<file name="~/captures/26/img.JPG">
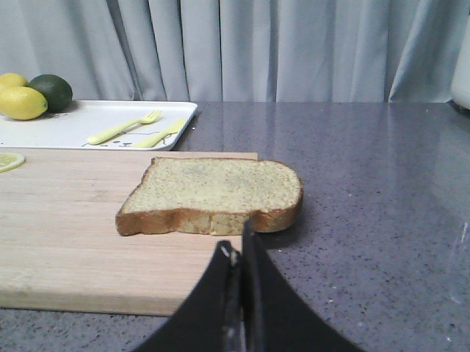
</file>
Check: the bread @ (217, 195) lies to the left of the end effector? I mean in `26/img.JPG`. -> yes
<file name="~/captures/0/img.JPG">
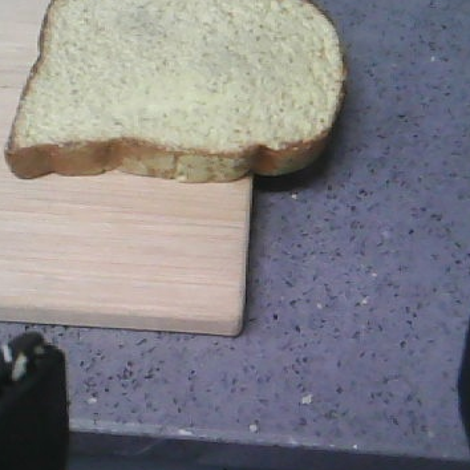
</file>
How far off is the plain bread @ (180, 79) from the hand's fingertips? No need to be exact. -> 20 centimeters
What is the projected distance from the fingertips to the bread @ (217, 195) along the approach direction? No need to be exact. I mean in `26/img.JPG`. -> 17 centimeters
